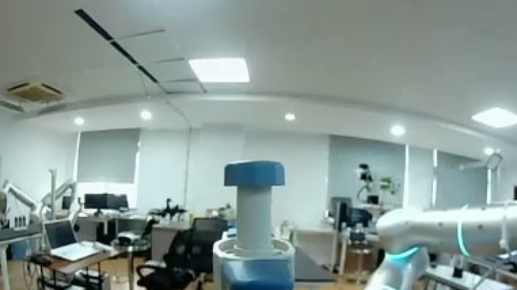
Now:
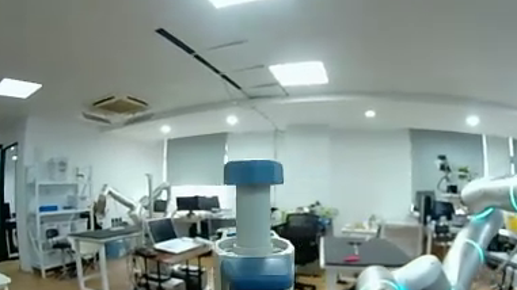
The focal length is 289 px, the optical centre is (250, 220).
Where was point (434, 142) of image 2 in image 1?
[353, 149]
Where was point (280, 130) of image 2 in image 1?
[194, 128]
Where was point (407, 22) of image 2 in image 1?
[345, 24]
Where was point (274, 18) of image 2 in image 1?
[201, 7]
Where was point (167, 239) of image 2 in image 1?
[65, 243]
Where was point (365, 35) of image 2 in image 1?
[296, 35]
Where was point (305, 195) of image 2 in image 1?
[216, 197]
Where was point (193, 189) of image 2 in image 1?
[100, 186]
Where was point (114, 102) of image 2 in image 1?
[29, 89]
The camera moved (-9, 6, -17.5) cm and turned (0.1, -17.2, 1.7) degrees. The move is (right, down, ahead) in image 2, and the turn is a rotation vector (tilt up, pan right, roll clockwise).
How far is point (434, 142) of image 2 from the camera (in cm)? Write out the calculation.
Same point in image 1: (353, 149)
Lens distortion: too large to triangulate
Depth ≈ 462.3 cm
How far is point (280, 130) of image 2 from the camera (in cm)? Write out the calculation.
Same point in image 1: (194, 128)
Lens distortion: small
Corrected for the turn = (194, 128) rotated by (-0.1, 17.2, -1.7) degrees = (279, 130)
Parallax in x = 279 - 280 = -1 px, too small to triangulate
Depth ≈ 550.2 cm
